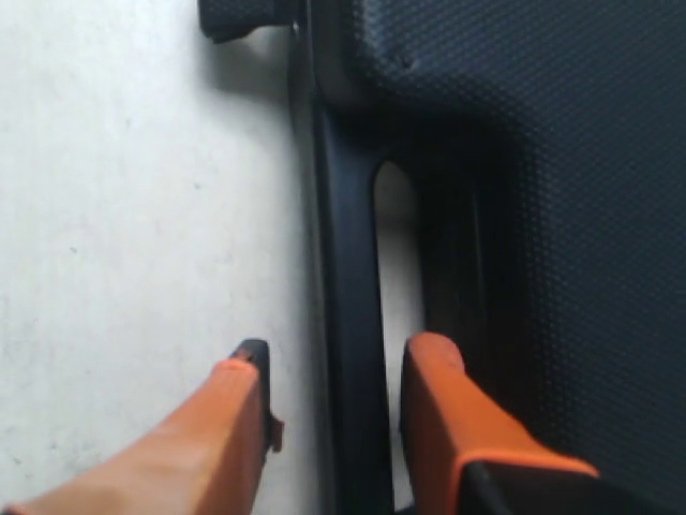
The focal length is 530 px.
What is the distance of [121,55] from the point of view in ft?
0.449

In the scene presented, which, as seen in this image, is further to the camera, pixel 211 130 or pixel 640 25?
pixel 211 130

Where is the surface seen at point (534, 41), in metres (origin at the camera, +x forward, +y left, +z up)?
(0.111, -0.040, 0.040)

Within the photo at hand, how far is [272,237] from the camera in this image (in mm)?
144

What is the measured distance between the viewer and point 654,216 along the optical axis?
116 mm

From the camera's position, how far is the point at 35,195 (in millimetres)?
128

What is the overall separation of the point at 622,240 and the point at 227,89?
0.340ft

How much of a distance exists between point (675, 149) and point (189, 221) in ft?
0.382

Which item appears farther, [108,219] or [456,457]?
[108,219]

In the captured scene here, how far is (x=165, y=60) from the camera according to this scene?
0.458 feet

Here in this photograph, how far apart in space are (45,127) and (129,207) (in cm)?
2.7

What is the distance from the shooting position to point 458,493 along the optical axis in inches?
3.05

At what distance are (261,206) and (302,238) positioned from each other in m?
0.014

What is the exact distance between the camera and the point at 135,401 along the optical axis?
13.1 centimetres

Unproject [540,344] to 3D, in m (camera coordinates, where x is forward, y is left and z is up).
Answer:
(0.111, -0.042, -0.023)

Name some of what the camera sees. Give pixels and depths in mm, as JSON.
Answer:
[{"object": "moulded handle bar", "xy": [349, 268], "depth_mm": 114}]

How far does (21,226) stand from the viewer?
0.127 m

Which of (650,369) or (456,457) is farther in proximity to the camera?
(650,369)
